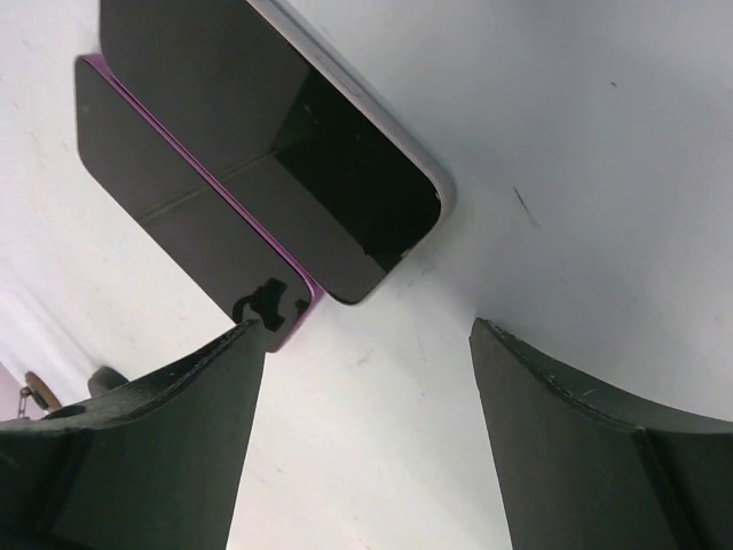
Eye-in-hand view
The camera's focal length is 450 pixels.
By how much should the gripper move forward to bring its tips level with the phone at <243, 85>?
6.0cm along the approach axis.
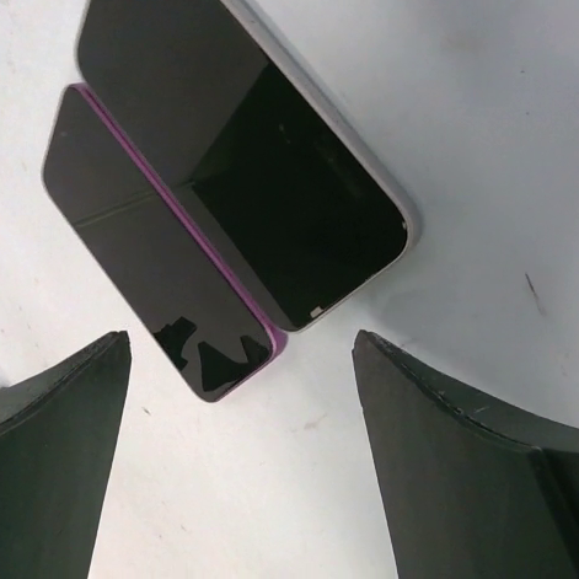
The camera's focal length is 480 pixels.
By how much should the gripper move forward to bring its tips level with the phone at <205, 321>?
3.6cm along the approach axis.
